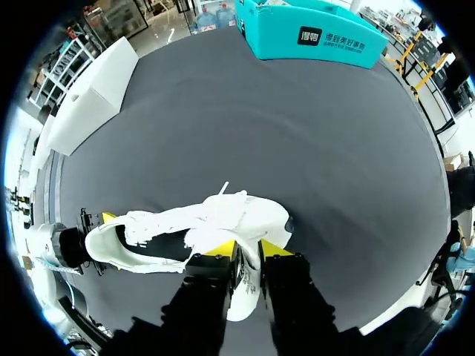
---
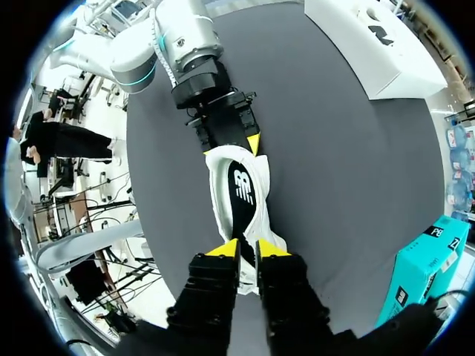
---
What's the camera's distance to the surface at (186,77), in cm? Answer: 18.2
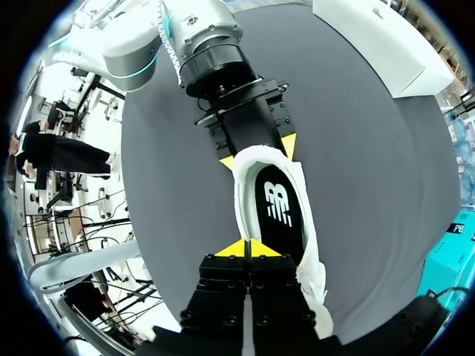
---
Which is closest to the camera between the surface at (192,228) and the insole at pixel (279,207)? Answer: insole at pixel (279,207)
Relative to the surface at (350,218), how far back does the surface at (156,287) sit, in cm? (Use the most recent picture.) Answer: 6.9
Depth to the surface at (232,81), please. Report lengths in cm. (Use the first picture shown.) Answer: 27.6
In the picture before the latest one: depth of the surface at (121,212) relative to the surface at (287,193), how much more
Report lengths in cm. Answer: 107.8
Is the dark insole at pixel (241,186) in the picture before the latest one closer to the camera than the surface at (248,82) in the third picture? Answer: No
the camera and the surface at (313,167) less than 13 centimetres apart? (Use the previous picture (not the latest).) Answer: No
